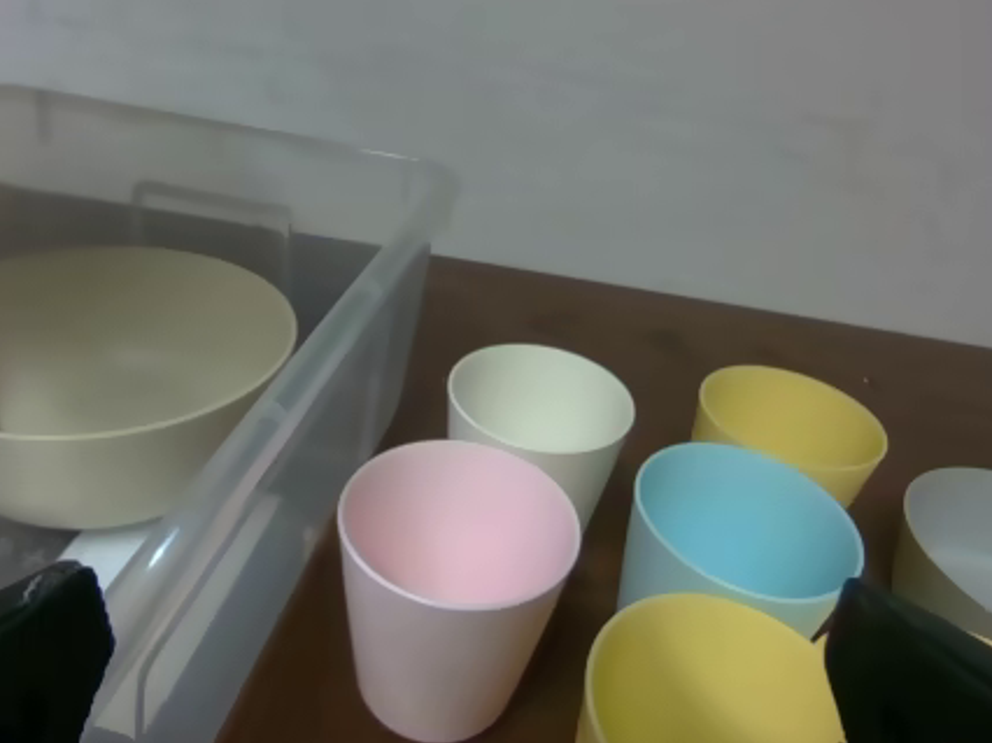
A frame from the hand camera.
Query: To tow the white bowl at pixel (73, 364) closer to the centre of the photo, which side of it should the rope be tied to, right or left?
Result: right
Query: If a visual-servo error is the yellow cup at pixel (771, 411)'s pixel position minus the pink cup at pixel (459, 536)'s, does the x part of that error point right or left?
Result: right
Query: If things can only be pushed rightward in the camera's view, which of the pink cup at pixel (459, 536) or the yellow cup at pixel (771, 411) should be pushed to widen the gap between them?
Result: the yellow cup
